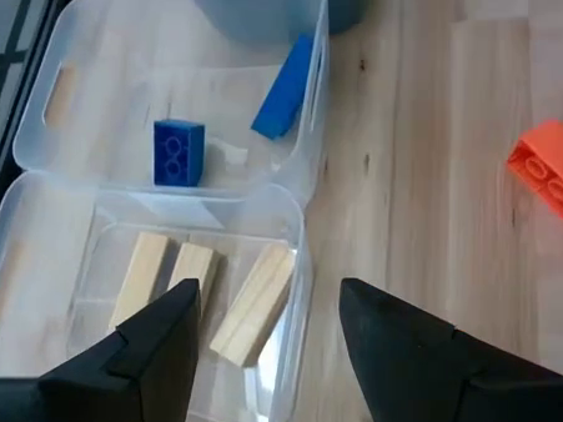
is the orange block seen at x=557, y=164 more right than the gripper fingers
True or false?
true

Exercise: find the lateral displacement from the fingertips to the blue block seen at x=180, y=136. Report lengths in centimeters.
left 4.7 centimeters

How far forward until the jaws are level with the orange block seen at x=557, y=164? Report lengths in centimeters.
10.5 centimeters

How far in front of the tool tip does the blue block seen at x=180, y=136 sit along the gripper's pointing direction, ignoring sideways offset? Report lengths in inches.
7.6 inches

